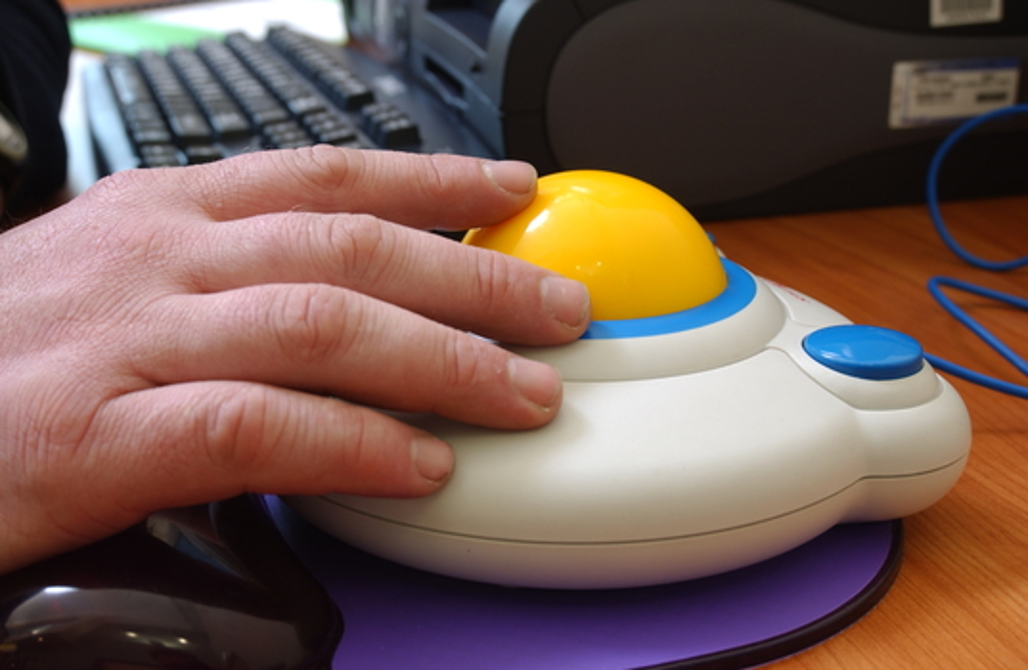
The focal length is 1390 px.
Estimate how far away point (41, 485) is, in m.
0.375
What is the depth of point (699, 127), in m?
0.579
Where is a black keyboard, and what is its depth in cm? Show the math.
Pixel: (261, 104)
Edge pixels: (89, 100), (456, 115)
Apparent span = sqrt((456 - 89)^2 + (115 - 100)^2) = 367 px
True span: about 17.5 cm
Depth = focal length * true span / apparent span = 1390 * 17.5 / 367 = 66.3 cm
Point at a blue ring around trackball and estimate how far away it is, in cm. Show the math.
Pixel: (688, 316)
Edge pixels: (582, 337), (755, 288)
Apparent span = sqrt((755 - 582)^2 + (337 - 288)^2) = 180 px
True span: about 5.4 cm
Depth = focal length * true span / apparent span = 1390 * 5.4 / 180 = 41.7 cm
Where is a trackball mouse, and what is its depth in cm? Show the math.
Pixel: (672, 418)
Edge pixels: (293, 498), (948, 383)
Apparent span = sqrt((948 - 293)^2 + (498 - 383)^2) = 665 px
True span: about 18.8 cm
Depth = focal length * true span / apparent span = 1390 * 18.8 / 665 = 39.3 cm
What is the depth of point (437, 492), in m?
0.382
